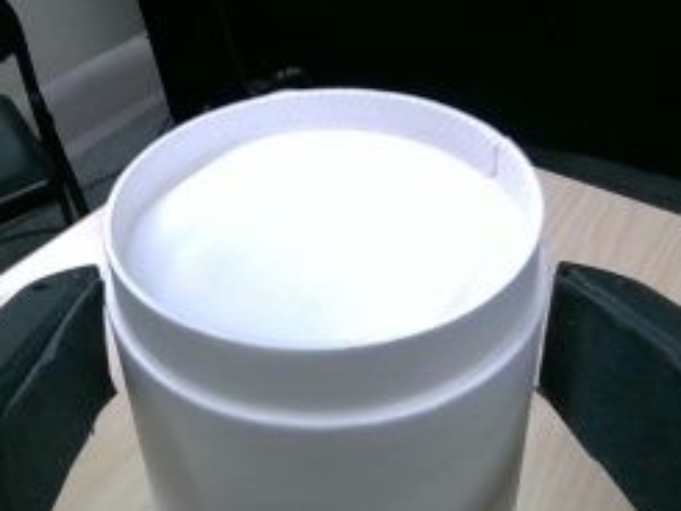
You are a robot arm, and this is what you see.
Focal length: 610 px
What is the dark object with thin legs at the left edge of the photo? A chair
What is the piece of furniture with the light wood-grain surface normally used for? Placing or working on things
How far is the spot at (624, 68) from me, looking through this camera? 42 inches.
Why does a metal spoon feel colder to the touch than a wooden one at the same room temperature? Metal conducts heat away from the hand faster than wood does.
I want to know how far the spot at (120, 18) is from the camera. 62 inches.
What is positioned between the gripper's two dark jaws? A white cylindrical container
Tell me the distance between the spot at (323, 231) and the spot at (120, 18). 68 inches.
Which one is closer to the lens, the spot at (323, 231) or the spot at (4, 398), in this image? The spot at (4, 398).
